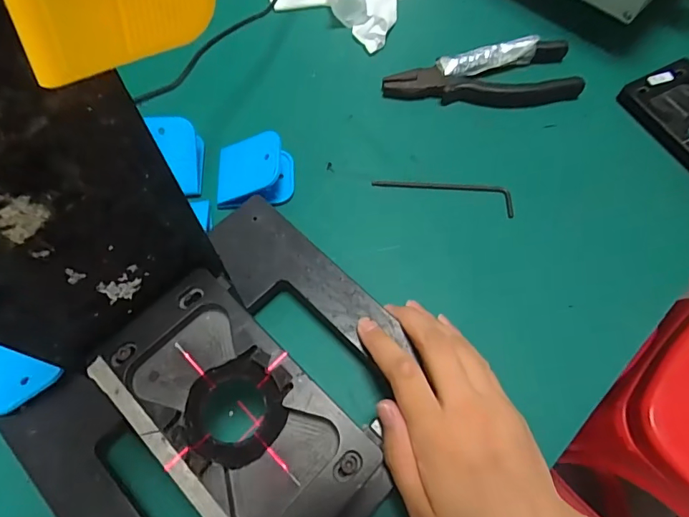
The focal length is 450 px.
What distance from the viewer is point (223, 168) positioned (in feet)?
1.10

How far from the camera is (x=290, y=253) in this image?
295 millimetres

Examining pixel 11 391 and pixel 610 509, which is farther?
pixel 610 509

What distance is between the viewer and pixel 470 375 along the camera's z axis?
249 millimetres

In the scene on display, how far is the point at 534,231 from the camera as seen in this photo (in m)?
0.44

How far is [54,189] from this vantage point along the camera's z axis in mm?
146

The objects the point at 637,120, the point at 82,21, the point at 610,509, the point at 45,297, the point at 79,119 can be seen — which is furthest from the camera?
the point at 610,509

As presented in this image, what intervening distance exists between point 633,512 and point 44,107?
96.9 centimetres

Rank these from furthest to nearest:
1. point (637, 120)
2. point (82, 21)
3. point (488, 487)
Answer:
point (637, 120) > point (488, 487) > point (82, 21)

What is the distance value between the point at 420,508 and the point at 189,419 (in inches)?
4.70

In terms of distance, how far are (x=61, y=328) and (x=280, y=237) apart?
13.9 cm

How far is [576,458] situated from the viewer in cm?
74.3

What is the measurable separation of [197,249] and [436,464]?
160mm

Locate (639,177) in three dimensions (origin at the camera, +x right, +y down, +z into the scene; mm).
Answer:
(236, -65, 361)

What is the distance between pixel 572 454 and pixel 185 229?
30.93 inches

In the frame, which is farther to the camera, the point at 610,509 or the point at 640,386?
the point at 610,509

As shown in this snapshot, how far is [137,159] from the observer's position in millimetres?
162

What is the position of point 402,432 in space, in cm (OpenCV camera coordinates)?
(3.0, 9.0, 23.5)

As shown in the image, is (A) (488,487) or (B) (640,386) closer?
(A) (488,487)

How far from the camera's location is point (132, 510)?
233 mm

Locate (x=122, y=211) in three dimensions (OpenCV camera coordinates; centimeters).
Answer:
(-8.6, -1.8, 17.5)

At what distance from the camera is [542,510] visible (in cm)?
21.9

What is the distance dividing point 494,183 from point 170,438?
0.38 metres
